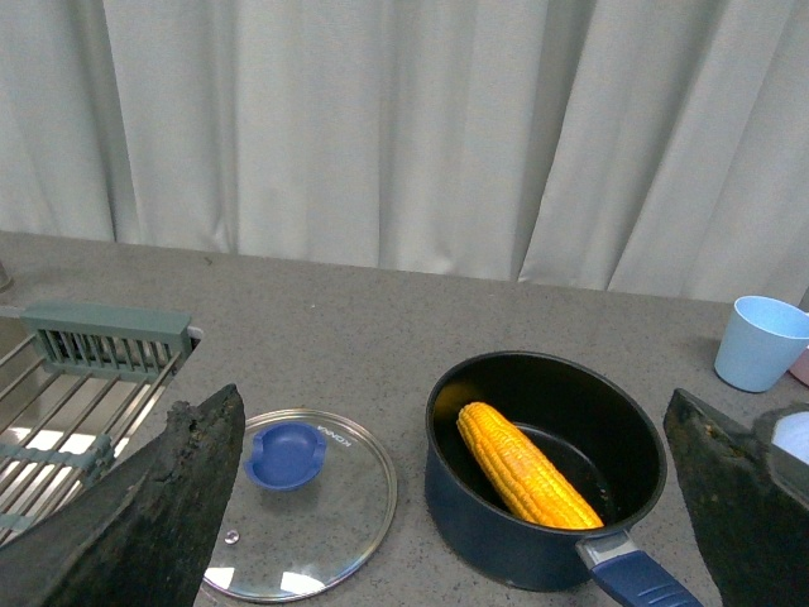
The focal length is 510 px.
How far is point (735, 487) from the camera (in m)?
0.080
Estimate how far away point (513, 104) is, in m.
0.566
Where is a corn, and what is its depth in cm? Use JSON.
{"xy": [532, 487], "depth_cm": 34.5}
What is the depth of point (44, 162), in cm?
67.0
